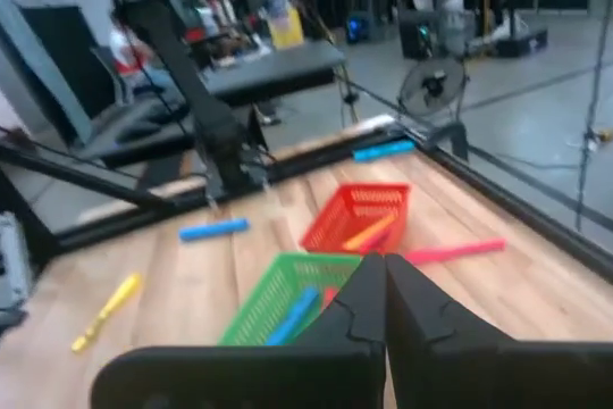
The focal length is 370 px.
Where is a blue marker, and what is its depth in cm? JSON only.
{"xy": [231, 226], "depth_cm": 62.0}
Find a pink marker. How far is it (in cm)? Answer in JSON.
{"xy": [437, 255], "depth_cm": 46.8}
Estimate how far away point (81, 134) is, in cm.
502.3
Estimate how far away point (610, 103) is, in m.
2.74
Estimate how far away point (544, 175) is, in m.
2.12
